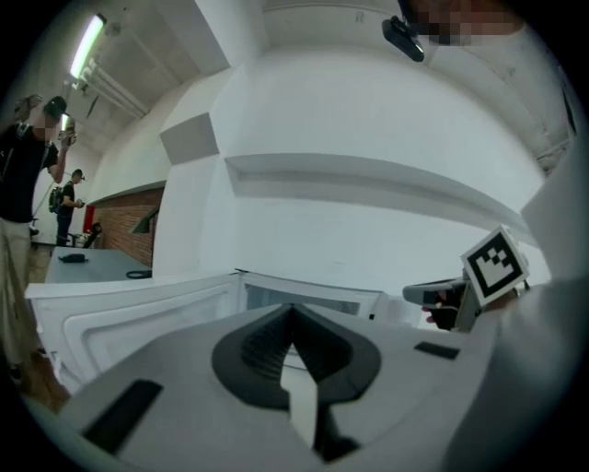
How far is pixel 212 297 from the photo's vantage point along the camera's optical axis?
0.236 meters

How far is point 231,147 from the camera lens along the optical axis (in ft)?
1.899

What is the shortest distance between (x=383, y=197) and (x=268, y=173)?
614 mm

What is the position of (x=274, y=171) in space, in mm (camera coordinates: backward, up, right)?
(-700, 347, -101)

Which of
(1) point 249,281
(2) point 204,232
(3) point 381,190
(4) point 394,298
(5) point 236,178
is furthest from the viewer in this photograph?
(5) point 236,178

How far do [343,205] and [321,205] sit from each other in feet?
0.351

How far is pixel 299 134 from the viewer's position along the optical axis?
0.533m

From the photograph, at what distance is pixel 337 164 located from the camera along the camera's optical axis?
1.870 feet

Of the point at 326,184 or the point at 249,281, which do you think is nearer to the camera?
the point at 249,281

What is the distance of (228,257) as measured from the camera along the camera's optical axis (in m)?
0.704

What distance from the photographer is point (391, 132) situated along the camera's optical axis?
1.554ft

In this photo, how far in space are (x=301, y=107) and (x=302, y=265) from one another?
790 mm

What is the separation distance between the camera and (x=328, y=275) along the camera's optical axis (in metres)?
0.617

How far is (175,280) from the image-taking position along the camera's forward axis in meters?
0.163

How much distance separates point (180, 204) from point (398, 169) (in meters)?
1.044

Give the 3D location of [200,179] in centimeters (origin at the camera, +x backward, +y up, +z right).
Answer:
(-56.8, 27.2, -44.9)

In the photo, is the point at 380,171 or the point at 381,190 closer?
the point at 380,171

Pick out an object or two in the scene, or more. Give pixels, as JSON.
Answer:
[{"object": "door", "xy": [138, 308]}]
